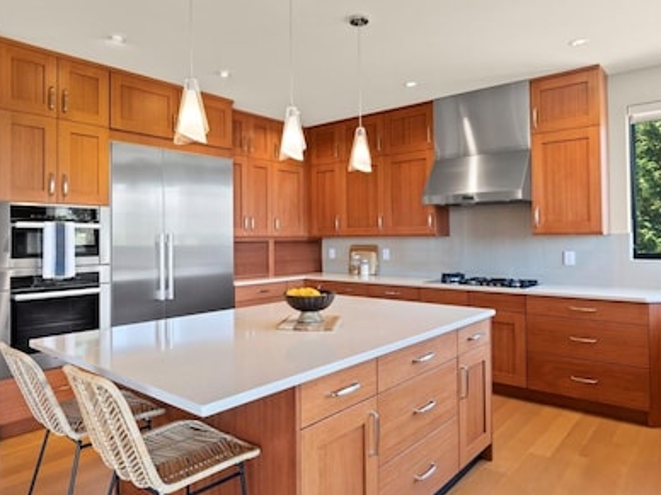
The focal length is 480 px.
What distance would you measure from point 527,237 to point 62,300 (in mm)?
3675

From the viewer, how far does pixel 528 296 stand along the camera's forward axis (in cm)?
368

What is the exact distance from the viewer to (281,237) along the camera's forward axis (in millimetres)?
5249

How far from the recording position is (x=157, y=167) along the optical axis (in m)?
3.74

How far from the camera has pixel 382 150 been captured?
484 cm

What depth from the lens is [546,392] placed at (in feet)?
11.9

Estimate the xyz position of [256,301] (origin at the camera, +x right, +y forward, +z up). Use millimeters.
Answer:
(-713, 4612, -521)

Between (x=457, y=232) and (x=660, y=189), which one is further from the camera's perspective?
(x=457, y=232)

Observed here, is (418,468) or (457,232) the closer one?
(418,468)

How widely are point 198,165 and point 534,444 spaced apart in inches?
125

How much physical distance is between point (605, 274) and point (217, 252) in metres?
3.15

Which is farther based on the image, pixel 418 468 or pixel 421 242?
pixel 421 242

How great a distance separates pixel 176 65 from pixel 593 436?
3.72m

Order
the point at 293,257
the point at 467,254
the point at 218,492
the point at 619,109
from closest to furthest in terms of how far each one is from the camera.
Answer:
the point at 218,492
the point at 619,109
the point at 467,254
the point at 293,257

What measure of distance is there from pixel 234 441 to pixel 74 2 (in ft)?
7.77

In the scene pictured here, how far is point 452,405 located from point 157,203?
263 centimetres

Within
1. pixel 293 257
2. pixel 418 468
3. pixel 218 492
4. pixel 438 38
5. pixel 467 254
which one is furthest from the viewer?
pixel 293 257

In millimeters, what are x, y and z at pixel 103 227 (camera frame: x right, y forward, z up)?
(-1624, 3406, 146)

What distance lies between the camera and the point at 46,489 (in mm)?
2377

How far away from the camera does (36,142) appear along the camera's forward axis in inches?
122

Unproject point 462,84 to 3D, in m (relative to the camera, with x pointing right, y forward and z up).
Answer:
(1.08, 4.03, 1.35)

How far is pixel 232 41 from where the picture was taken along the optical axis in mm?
3054

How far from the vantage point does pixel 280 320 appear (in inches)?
93.3
